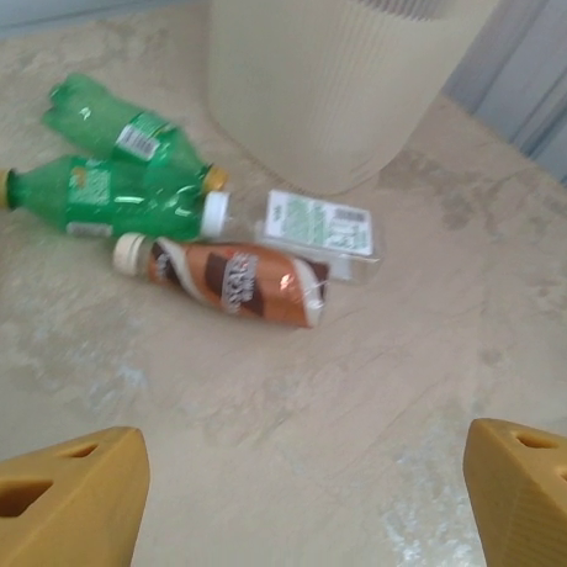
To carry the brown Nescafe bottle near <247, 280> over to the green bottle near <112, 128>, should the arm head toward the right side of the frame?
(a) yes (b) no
b

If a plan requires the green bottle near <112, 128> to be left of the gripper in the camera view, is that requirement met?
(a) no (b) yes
b

